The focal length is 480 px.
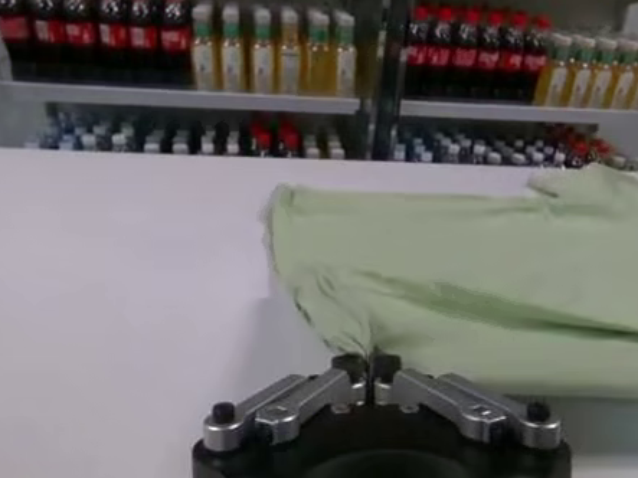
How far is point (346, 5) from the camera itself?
1.399m

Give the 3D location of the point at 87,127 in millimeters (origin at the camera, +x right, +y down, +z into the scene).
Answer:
(-658, -317, 1372)

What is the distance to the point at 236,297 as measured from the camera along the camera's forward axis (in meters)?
0.349

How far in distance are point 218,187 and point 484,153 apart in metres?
1.111

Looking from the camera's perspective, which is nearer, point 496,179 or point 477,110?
point 496,179

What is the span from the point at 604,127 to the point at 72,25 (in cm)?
173.6

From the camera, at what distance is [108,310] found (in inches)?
12.87

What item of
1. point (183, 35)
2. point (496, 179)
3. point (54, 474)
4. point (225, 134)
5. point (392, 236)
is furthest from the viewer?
point (225, 134)

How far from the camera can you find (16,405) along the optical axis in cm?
25.3

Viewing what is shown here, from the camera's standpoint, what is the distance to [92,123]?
138.7 centimetres

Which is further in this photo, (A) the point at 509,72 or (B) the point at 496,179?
(A) the point at 509,72

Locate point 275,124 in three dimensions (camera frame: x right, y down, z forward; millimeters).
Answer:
(-129, -343, 1439)

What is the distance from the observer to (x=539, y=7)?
5.086 feet

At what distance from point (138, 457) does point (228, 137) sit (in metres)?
1.222

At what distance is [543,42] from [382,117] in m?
0.521

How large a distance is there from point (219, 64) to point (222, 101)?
0.093 metres

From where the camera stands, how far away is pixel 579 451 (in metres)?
0.246

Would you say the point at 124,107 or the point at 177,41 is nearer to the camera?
the point at 177,41

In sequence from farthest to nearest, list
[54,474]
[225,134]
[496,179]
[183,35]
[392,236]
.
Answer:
[225,134], [183,35], [496,179], [392,236], [54,474]

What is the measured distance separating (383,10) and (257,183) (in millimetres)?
774

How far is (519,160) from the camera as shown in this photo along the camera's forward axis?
1.425 metres

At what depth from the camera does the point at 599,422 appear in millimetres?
262

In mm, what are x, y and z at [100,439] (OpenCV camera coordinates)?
(-109, 100, 238)
